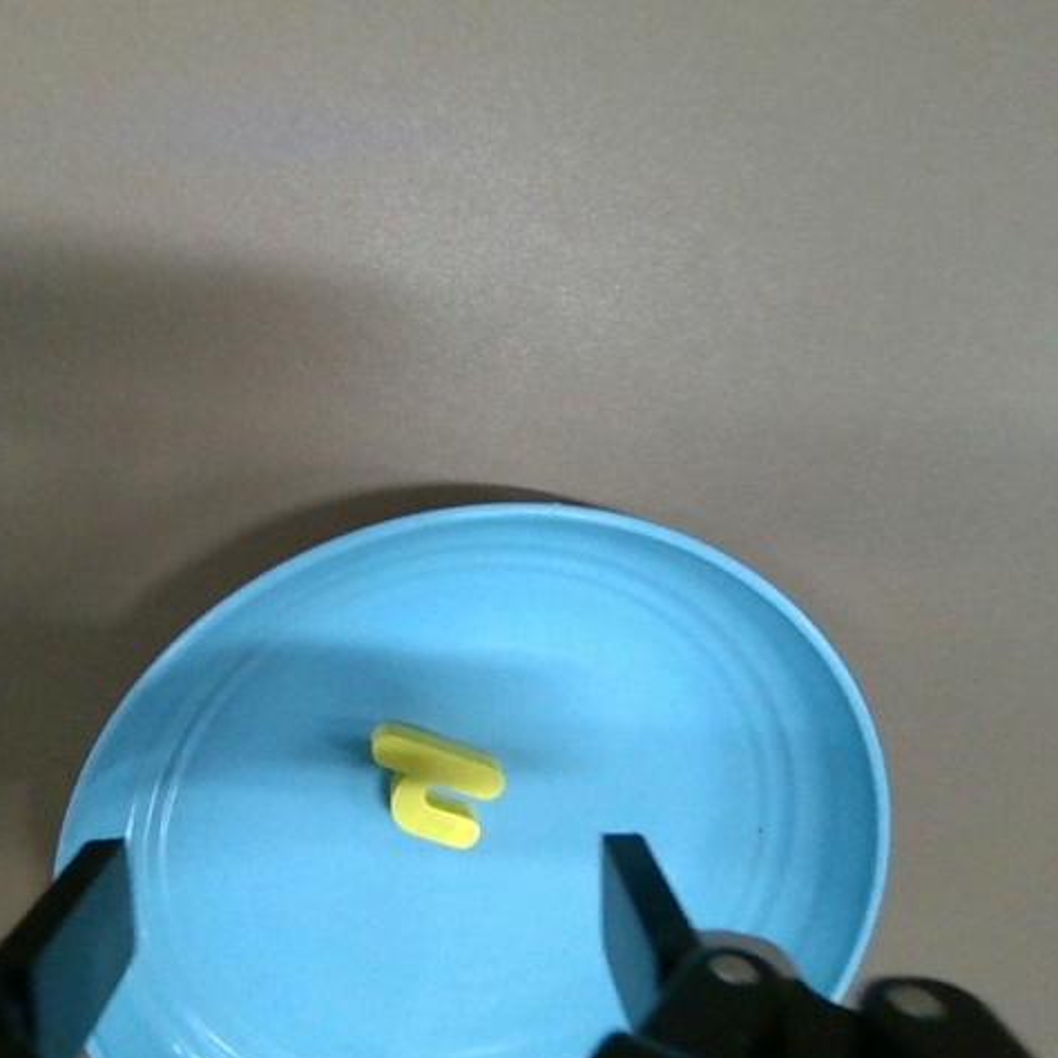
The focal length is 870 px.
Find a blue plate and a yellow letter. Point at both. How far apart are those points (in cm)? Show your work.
Blue plate: pixel (688, 672), depth ~ 21.0 cm
Yellow letter: pixel (434, 782), depth ~ 20.2 cm
Gap in the image plane ~ 6.7 cm
Depth gap = 21.0 - 20.2 = 0.8 cm
Distance = sqrt(gap in the image plane**2 + depth gap**2) = sqrt(6.7**2 + 0.8**2) = 6.7 cm
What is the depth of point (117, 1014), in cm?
20.0
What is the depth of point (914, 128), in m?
0.187
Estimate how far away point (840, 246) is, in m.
0.192
